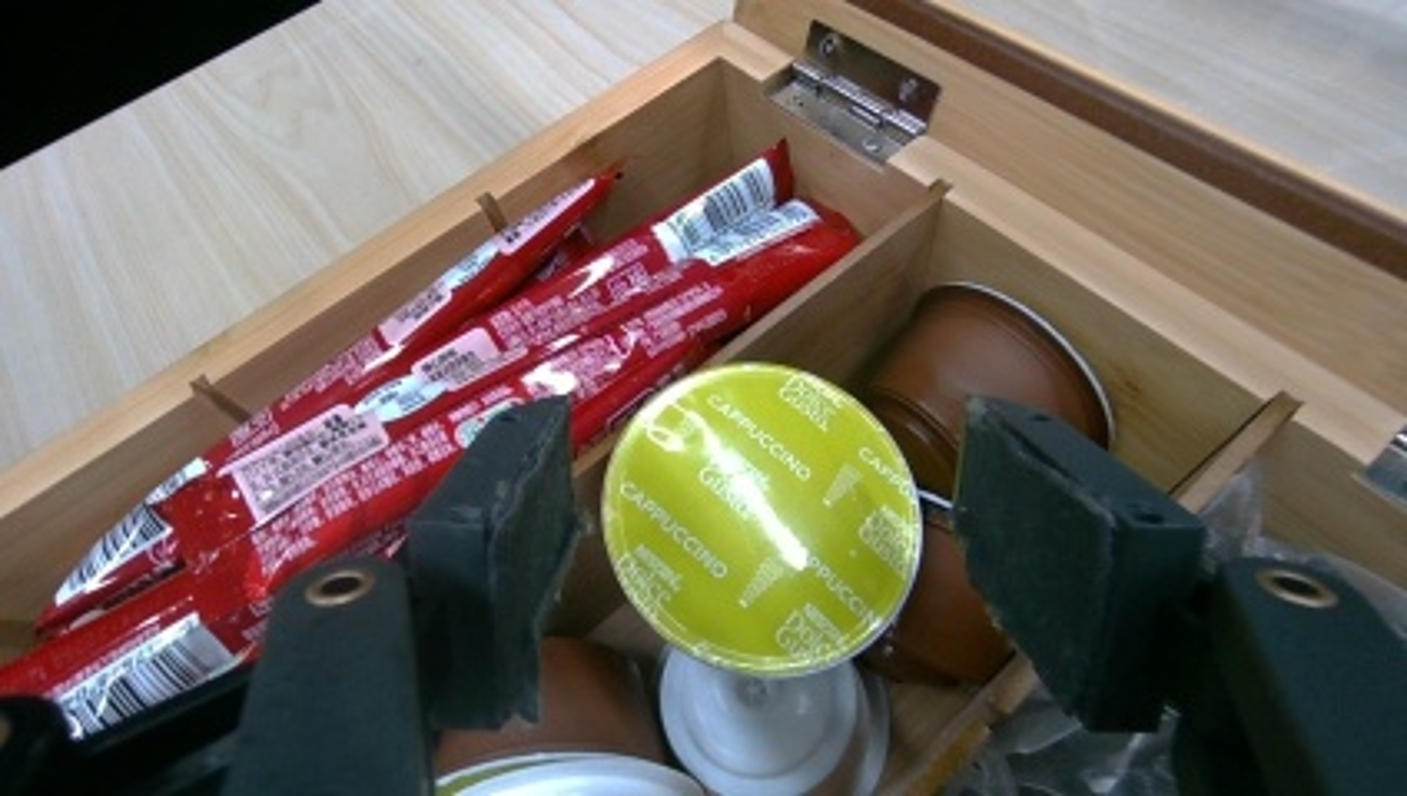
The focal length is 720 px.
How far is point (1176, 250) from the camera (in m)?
0.126
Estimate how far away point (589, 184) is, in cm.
15.2
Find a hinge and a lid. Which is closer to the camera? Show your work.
Hinge: at (851, 91), depth ~ 16.3 cm
Lid: at (758, 502), depth ~ 11.7 cm
Depths: 11.7 < 16.3
Closer to the camera: lid
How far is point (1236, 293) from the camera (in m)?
0.121
